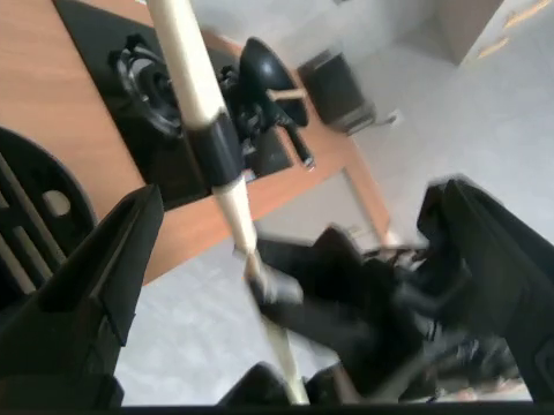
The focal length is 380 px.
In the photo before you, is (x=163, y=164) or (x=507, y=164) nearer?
(x=163, y=164)

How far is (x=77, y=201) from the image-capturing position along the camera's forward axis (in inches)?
9.91

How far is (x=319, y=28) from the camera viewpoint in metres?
1.452

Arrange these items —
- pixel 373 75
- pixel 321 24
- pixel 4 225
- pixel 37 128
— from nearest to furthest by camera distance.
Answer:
pixel 4 225
pixel 37 128
pixel 321 24
pixel 373 75

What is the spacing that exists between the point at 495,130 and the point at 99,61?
179.7 cm

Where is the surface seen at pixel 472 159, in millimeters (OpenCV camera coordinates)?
(966, -237, 1845)

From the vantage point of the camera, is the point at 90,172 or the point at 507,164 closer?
the point at 90,172

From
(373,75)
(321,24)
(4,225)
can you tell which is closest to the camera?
(4,225)

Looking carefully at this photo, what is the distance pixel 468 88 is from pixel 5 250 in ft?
6.611

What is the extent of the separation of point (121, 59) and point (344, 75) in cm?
127.5

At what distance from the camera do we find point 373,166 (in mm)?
2020

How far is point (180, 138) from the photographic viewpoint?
2.332 feet

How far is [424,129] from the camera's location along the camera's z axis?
1904 millimetres

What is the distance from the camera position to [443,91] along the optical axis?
1843 mm

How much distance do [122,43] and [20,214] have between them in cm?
54.3

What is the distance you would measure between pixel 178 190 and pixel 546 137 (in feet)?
5.923

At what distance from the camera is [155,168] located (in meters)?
0.616

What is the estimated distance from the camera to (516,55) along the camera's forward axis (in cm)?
170.8

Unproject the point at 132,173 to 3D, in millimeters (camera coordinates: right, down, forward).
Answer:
(-217, -51, 563)

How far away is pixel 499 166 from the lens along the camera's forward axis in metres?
1.810

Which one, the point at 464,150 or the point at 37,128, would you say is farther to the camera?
the point at 464,150

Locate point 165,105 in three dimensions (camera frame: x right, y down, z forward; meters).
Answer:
(-0.208, -0.191, 0.702)

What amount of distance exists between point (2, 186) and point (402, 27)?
190.9 cm
